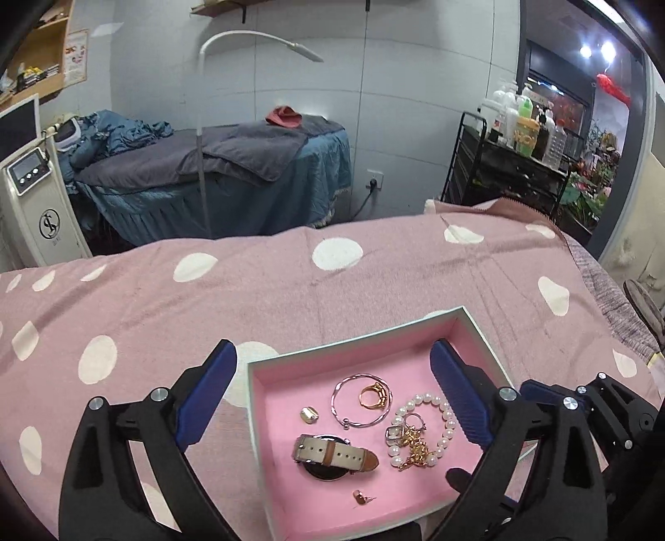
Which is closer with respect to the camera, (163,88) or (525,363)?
(525,363)

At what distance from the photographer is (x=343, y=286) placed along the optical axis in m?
0.300

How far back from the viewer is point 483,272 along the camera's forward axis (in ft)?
0.992

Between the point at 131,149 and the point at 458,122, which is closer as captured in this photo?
the point at 458,122

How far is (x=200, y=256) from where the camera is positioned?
1.109 ft

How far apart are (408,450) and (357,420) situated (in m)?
0.052

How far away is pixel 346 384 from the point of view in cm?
21.5

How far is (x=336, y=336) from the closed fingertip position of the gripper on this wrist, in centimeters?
12.7

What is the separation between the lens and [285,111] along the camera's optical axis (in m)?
0.694

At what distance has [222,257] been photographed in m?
0.335

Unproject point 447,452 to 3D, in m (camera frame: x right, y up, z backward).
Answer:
(0.096, -0.154, -0.156)

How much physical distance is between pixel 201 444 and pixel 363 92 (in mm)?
1333

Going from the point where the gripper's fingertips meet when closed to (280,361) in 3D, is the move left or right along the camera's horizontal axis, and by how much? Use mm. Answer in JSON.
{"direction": "left", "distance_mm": 41}

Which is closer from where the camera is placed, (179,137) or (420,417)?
(420,417)

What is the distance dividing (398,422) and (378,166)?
1.255 m

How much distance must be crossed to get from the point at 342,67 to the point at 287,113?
56.8 centimetres

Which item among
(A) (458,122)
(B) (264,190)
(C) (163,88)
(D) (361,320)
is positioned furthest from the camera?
(C) (163,88)

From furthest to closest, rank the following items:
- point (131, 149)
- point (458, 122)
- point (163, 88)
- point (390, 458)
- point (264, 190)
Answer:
point (163, 88) → point (131, 149) → point (458, 122) → point (264, 190) → point (390, 458)

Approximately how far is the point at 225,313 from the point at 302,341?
0.311 feet

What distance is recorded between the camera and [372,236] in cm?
37.5

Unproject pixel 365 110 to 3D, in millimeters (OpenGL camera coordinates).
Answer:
(161, 771, -1067)

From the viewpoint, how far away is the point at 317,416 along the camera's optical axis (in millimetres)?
191

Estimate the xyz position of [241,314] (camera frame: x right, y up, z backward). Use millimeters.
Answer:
(-100, -50, -268)

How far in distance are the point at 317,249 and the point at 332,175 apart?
0.598 meters

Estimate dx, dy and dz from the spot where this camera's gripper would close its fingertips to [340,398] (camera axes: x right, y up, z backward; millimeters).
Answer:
(7, -80, -75)

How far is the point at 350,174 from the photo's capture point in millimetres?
1046

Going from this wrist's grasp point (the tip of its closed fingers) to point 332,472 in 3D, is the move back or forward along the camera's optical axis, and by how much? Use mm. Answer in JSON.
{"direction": "forward", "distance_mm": 19}
